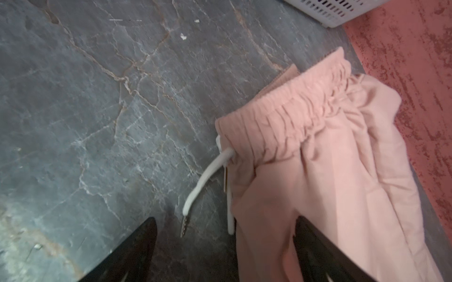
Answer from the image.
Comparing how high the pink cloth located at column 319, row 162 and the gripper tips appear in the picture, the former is higher.
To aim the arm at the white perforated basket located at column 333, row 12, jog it 189 mm to the right and 143 mm up.
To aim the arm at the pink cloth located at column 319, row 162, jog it 61 mm to the right and 30 mm up.
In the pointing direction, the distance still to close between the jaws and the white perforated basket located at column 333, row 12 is 262 mm.
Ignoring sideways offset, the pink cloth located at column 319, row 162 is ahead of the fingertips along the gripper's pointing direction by 19 mm.
